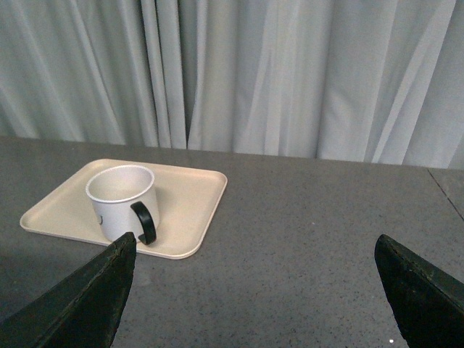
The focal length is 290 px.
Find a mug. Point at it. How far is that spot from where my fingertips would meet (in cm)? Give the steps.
Where the fingertips would meet: at (254, 242), depth ≈ 10.0 cm
Mug: at (121, 192), depth ≈ 47.1 cm
Forward = object depth - fingertip depth = 47.1 - 10.0 = 37.1 cm
Right of the fingertips ≈ -18.9 cm
Down from the fingertips ≈ 0.2 cm
Total distance = sqrt(forward^2 + right^2 + down^2) = sqrt(37.1^2 + (-18.9)^2 + 0.2^2) = 41.6 cm
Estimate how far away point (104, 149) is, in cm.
71.0
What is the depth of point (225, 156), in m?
0.667
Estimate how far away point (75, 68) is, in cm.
65.3
